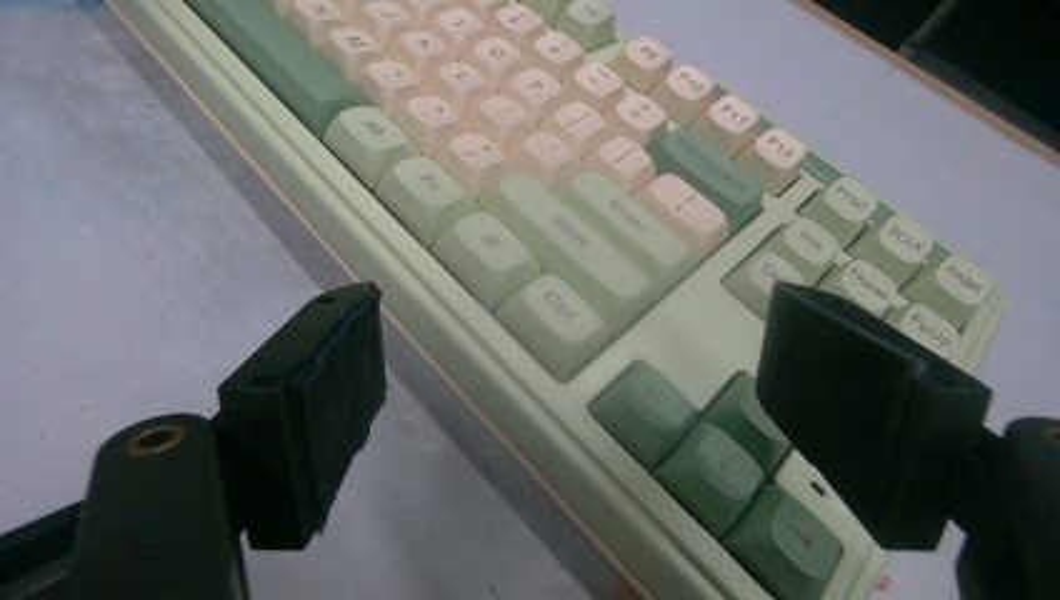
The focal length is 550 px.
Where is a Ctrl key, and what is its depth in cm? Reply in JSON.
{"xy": [546, 316], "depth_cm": 12.3}
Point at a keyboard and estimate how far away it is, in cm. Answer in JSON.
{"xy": [571, 203], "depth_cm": 14.8}
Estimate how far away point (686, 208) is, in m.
0.153
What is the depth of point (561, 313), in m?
0.124
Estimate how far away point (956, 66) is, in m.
1.302
